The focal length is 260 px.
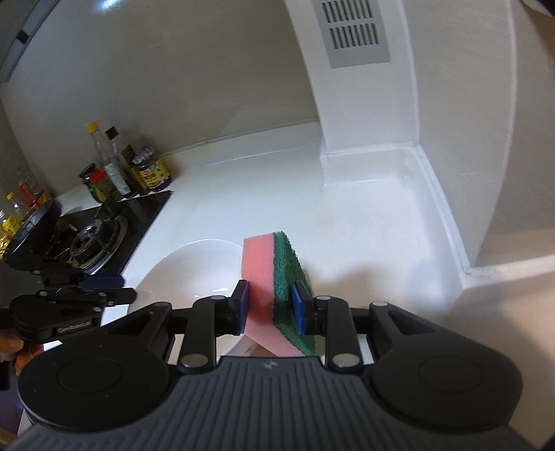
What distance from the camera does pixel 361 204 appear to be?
0.36 metres

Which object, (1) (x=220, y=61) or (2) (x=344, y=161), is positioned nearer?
(2) (x=344, y=161)

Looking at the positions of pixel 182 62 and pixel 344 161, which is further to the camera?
pixel 182 62

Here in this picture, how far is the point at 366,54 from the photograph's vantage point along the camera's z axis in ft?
0.87

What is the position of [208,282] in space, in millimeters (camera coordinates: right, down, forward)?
(-71, 71, 293)

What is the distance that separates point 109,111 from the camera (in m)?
0.56

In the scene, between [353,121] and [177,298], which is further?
[353,121]

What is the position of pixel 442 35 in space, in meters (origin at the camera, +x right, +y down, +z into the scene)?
(0.149, -0.159, 0.138)

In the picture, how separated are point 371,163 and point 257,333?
0.33 meters

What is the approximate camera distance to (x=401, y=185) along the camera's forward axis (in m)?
0.36

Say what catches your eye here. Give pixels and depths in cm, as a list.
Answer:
- vent (357, 34): 25.0 cm

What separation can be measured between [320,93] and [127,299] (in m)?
0.35

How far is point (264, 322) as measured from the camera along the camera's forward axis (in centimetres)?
13.0

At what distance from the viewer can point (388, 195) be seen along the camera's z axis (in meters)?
0.36

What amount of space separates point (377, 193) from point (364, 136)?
8.8cm

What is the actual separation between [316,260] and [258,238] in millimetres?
172

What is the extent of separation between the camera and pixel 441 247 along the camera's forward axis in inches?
9.13

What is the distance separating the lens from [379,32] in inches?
9.39
